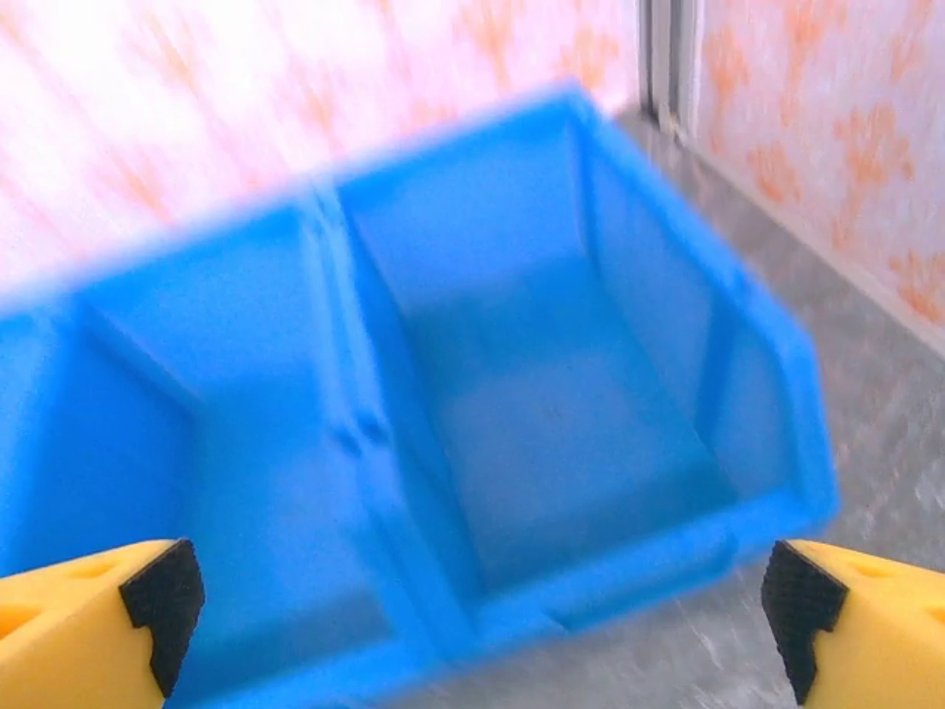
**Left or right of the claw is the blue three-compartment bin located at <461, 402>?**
left

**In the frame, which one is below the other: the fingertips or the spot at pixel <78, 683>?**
the spot at pixel <78, 683>

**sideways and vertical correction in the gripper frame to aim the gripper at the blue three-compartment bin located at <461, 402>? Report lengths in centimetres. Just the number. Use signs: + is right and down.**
(-1.1, 10.4)

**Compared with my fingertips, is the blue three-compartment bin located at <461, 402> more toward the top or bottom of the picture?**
top

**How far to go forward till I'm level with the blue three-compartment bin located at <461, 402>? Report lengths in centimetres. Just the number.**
22.3

